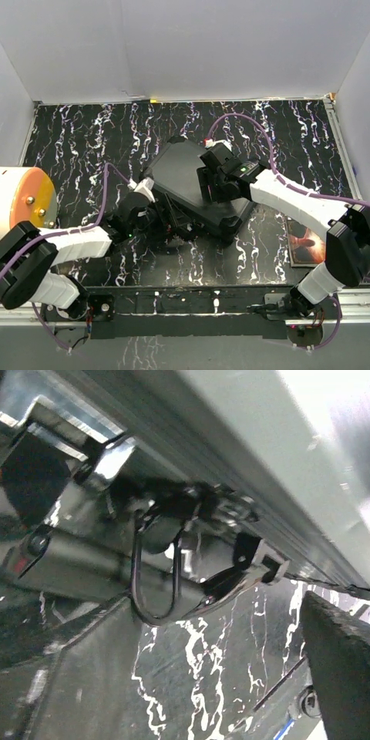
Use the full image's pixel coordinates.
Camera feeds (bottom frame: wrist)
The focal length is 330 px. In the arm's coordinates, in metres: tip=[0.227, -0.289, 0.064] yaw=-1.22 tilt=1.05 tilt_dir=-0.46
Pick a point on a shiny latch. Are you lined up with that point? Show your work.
Shiny latch: at (242, 577)
Spot straight below the gripper: (181, 587)
Gap right in the image ≈ 0.031 m
Gap up in the image ≈ 0.000 m
Image right, in the arm's axes = (cos(yaw), sin(yaw)) = (cos(-1.22), sin(-1.22)) = (0.344, -0.939)
Image up, in the arm's axes = (-sin(yaw), cos(yaw)) = (0.939, 0.344)
Move = gap right * image right + gap up * image up = 0.031 * (0.344, -0.939) + 0.000 * (0.939, 0.344) = (0.011, -0.029) m
Target = tip + move = (0.227, -0.289) + (0.011, -0.029) = (0.238, -0.318) m
Distance to move = sqrt(0.011^2 + (-0.029)^2) = 0.031 m
Lined up (within 0.02 m)? 0.031 >= 0.02, so no
